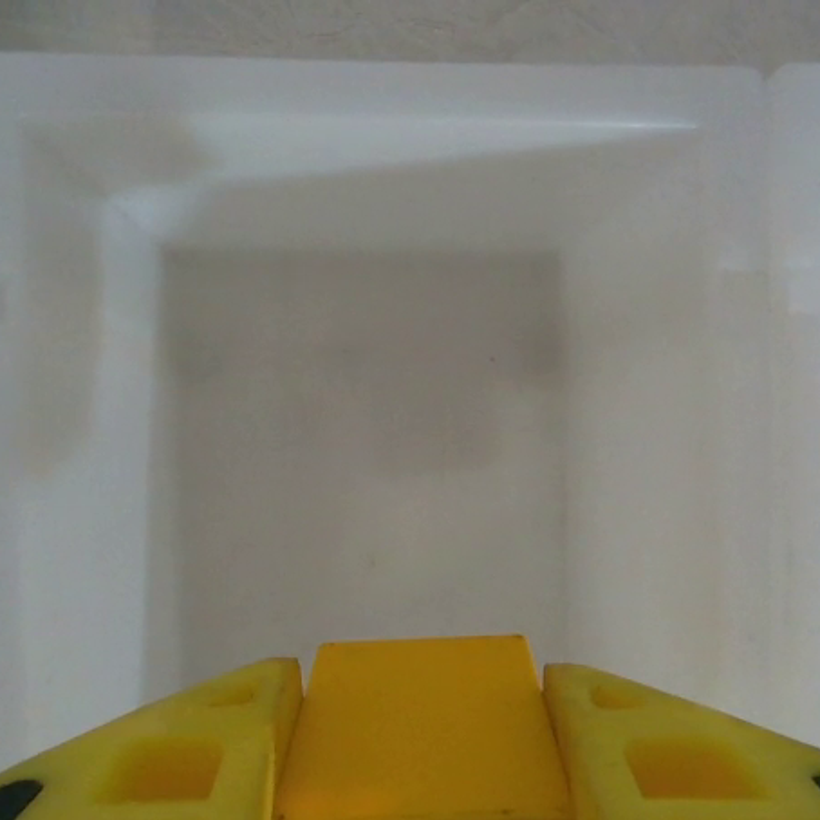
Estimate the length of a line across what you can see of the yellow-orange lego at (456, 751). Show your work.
Actual size ≈ 2.6 cm
Endpoints: (288, 751), (559, 751)
Apparent size = 559 − 288 = 271 px
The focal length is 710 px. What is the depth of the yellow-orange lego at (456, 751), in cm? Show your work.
Depth = focal length × actual size / apparent size = 710 × 2.6 / 271 = 6.8 cm
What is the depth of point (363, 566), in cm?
18.0
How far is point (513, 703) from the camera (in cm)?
7.8
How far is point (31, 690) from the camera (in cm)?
10.4
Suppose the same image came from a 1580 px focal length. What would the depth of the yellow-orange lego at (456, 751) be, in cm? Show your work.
Depth = focal length × actual size / apparent size = 1580 × 2.6 / 271 = 15.2 cm
